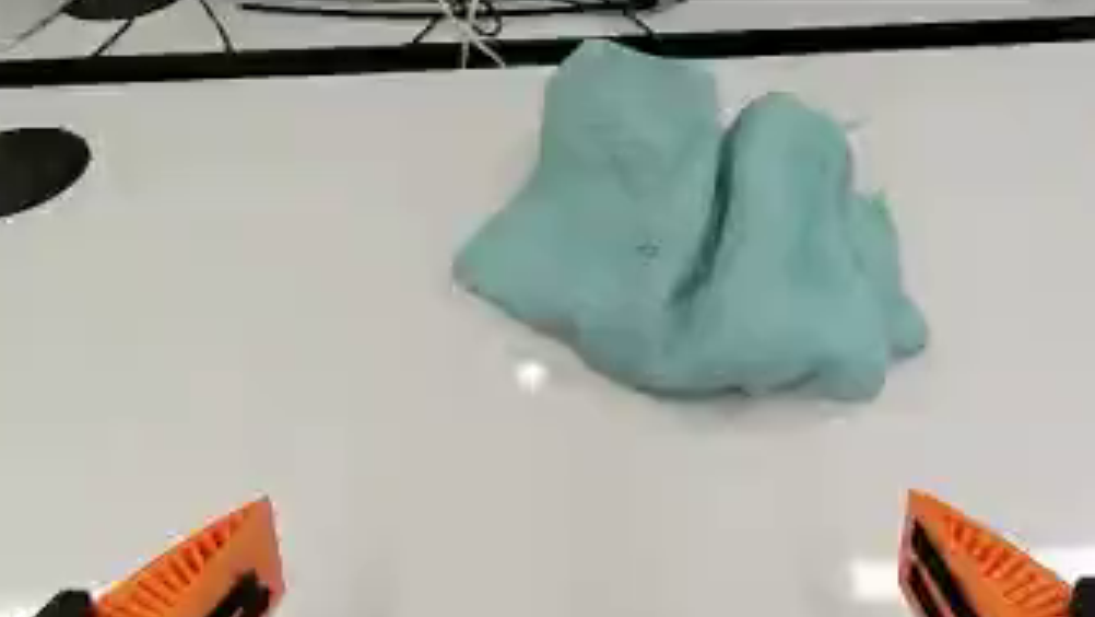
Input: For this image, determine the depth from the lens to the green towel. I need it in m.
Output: 0.362 meters.
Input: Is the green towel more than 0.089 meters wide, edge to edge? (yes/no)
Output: Yes.
